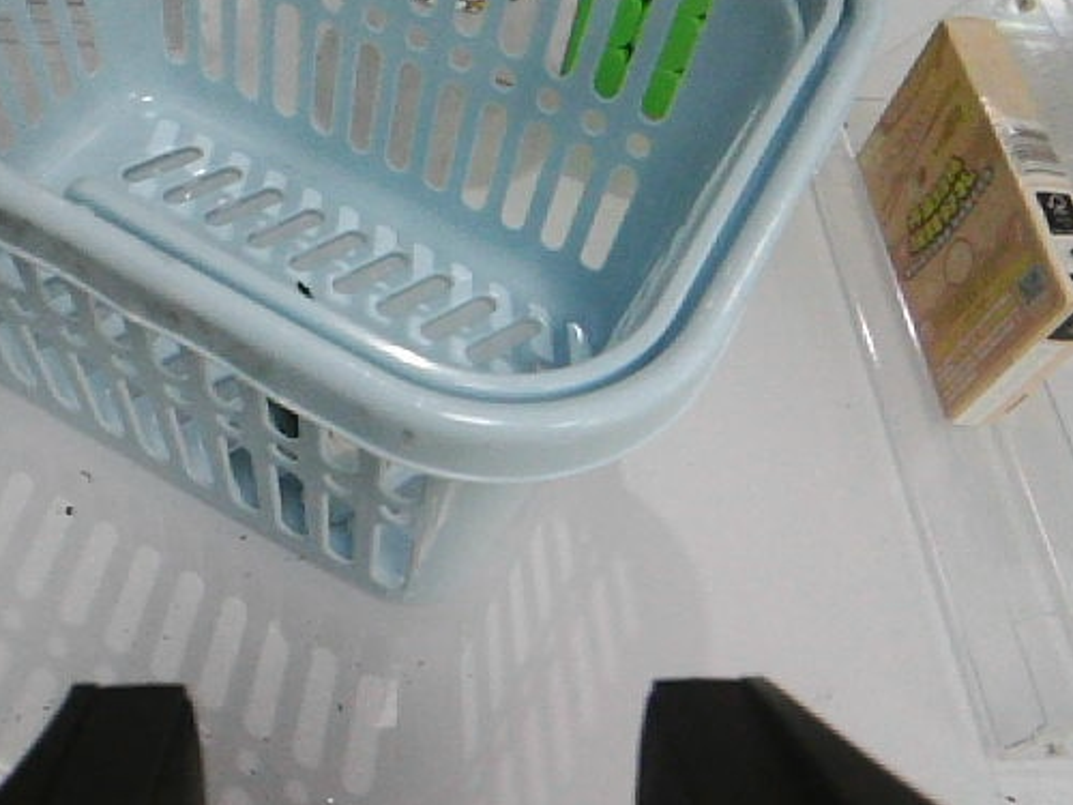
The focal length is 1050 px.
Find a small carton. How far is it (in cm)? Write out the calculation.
Position in the image: (973, 198)
Edges: (889, 248), (1072, 184)
Span in the image = √((1072 - 889)² + (248 - 184)²) = 194 px
Physical span ≈ 8.4 cm
Distance from the camera = focal length · physical span / span in the image = 1050 · 8.4 / 194 = 45.5 cm
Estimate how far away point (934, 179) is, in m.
0.46
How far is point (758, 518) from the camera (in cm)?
42.4
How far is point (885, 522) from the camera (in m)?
0.43
